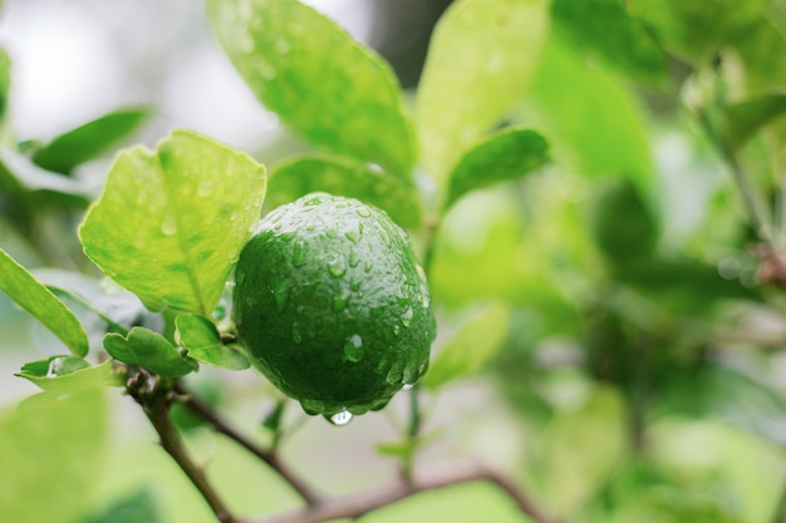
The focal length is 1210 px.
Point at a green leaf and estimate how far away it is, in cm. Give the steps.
Pixel: (175, 220)
Opposite edges: (118, 282), (237, 152)
Apparent span = √((237 - 118)² + (282 - 152)²) = 176 px
Physical span ≈ 3.7 cm
Distance = focal length × physical span / apparent span = 1210 × 3.7 / 176 = 25.4 cm
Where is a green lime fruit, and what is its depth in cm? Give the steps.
Pixel: (333, 306)
Opposite edges: (293, 203), (376, 409)
Apparent span = √((376 - 293)² + (409 - 203)²) = 222 px
Physical span ≈ 4.9 cm
Distance = focal length × physical span / apparent span = 1210 × 4.9 / 222 = 26.7 cm
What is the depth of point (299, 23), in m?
0.318
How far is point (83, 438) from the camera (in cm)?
37.4
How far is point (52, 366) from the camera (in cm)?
28.1
